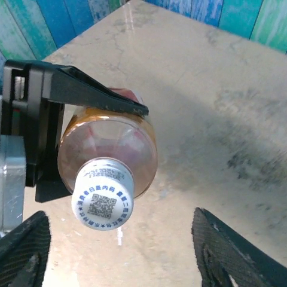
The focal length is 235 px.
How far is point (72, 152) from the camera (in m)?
0.15
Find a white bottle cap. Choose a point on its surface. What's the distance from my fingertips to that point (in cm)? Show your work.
Where the fingertips would meet: pixel (121, 221), depth ≈ 9.6 cm
White bottle cap: pixel (103, 194), depth ≈ 10.7 cm
Forward = object depth - fingertip depth = 10.7 - 9.6 = 1.1 cm
Right of the fingertips ≈ -0.8 cm
Down from the fingertips ≈ -0.9 cm
Straight-line distance = √(forward² + right² + down²) = √(1.1² + (-0.8)² + (-0.9)²) = 1.6 cm
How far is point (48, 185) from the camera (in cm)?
18.1
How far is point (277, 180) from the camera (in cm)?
39.9
